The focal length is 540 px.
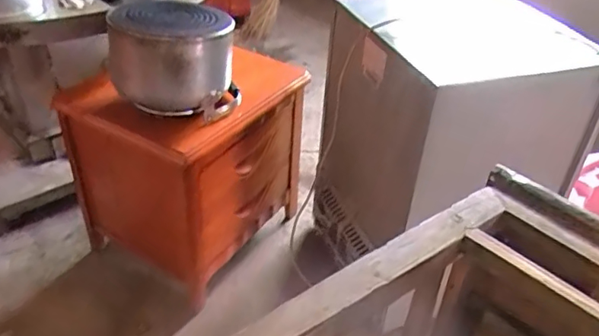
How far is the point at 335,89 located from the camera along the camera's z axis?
132.4 centimetres

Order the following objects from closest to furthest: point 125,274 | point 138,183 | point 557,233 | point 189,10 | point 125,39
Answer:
point 557,233
point 125,39
point 189,10
point 138,183
point 125,274

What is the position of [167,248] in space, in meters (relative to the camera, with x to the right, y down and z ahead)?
(-0.319, 0.194, 1.304)

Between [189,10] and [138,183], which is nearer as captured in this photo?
[189,10]

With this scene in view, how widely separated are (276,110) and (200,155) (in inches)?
10.08

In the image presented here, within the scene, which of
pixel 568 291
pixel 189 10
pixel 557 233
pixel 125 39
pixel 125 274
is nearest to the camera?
pixel 568 291

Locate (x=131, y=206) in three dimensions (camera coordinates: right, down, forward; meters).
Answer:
(-0.411, 0.094, 1.316)

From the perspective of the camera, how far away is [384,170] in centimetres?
128.9

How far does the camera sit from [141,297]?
1.39 m

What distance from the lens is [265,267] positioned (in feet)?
4.68

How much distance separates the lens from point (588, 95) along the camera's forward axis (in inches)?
39.73

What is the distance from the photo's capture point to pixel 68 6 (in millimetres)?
1199

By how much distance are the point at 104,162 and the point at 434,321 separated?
83.2 centimetres

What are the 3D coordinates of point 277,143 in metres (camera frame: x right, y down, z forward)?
(-0.057, -0.064, 1.401)

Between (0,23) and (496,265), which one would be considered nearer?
(496,265)

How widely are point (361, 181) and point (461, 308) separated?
0.54 m

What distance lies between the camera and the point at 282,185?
1508mm

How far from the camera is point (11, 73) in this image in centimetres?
144.6

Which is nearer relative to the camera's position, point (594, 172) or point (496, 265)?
point (496, 265)

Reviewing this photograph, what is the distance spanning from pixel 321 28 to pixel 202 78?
1.55 m

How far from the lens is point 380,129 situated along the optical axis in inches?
47.49

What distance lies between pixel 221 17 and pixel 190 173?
321 mm

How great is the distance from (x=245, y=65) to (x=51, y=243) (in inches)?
28.80
